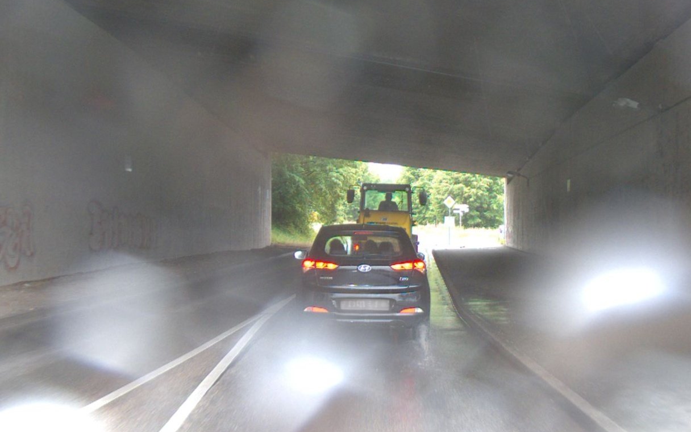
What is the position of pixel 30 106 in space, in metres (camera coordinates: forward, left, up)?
(19.80, 6.71, 2.24)

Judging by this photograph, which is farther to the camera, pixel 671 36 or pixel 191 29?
pixel 191 29

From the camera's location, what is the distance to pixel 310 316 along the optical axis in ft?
36.1

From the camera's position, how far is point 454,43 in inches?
995

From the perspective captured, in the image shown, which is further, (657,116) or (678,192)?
(657,116)

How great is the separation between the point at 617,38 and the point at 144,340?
16.3m

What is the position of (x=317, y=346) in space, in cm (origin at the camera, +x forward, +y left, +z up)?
(1108, 34, -150)

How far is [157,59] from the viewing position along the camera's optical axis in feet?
97.4

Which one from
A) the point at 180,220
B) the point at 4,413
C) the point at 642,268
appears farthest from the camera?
the point at 180,220

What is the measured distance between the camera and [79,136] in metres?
22.5

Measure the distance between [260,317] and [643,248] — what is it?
1260cm

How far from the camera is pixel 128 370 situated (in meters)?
9.29

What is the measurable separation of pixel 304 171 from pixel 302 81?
2548 centimetres

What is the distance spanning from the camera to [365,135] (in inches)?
1732

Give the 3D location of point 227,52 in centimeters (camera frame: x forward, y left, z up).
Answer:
(2979, 380, 503)

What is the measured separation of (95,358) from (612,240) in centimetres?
1997

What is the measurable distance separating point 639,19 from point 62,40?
13.5 m

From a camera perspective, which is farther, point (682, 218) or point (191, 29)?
point (191, 29)

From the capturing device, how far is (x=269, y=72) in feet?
102

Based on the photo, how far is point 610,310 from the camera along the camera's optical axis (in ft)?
47.9

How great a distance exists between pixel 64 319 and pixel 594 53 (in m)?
17.0

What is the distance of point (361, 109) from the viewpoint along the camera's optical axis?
123ft

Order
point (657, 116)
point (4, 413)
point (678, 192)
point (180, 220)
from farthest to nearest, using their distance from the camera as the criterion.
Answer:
point (180, 220)
point (657, 116)
point (678, 192)
point (4, 413)
